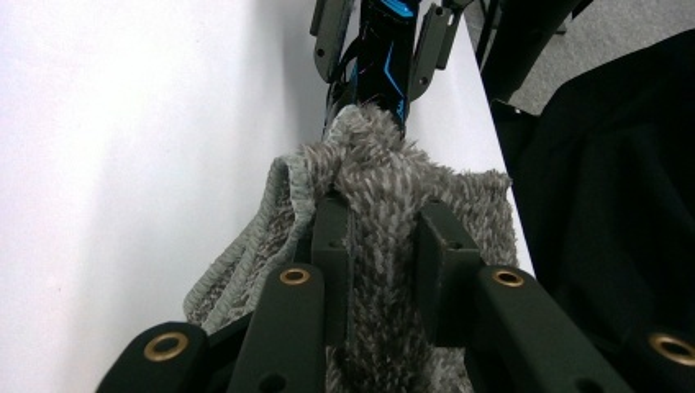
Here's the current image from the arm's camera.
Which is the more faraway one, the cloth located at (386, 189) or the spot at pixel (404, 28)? The spot at pixel (404, 28)
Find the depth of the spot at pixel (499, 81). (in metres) 0.450 metres
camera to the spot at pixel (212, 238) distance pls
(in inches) 6.6 inches
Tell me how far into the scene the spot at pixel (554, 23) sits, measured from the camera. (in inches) 14.6 inches
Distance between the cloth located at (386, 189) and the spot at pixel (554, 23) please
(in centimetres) 39.2 centimetres
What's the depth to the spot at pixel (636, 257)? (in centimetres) 24.8 centimetres
